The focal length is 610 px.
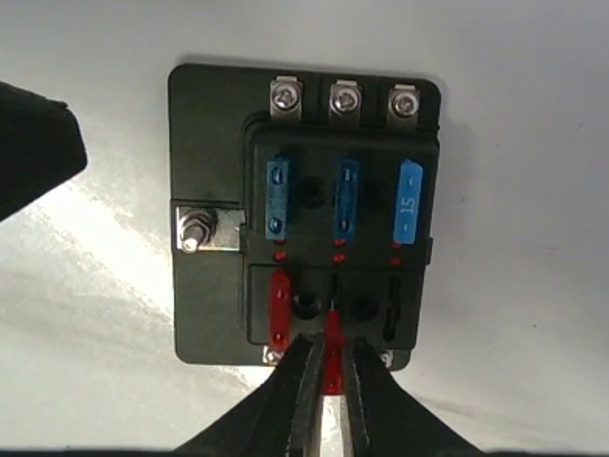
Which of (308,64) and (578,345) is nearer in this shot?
(308,64)

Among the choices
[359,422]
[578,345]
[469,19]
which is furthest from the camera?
[578,345]

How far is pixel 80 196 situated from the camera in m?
0.173

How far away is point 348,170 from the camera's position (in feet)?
0.488

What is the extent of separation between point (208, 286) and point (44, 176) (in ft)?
0.258

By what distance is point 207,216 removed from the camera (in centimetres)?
16.5

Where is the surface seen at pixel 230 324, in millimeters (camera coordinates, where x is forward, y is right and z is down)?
(176, -21, 28)

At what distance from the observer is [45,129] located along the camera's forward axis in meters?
0.095

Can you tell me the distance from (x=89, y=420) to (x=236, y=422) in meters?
0.126

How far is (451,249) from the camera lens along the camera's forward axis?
0.175 m

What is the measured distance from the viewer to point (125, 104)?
166mm

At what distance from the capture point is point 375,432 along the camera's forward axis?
82mm

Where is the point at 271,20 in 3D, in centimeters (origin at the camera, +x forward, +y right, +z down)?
(15.9, -0.8, -5.2)

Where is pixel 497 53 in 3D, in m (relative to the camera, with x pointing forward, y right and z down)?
(0.160, 0.051, -0.046)

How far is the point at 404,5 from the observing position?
15.7cm

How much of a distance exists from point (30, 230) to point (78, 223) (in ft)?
0.046

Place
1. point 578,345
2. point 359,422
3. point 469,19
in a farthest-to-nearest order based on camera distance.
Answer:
point 578,345
point 469,19
point 359,422

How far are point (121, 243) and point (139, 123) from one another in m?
0.034

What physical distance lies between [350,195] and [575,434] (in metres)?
0.117

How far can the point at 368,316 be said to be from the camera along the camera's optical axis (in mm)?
162

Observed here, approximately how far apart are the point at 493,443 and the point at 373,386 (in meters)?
0.113

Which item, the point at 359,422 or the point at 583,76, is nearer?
the point at 359,422

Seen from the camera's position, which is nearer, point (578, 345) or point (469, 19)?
point (469, 19)
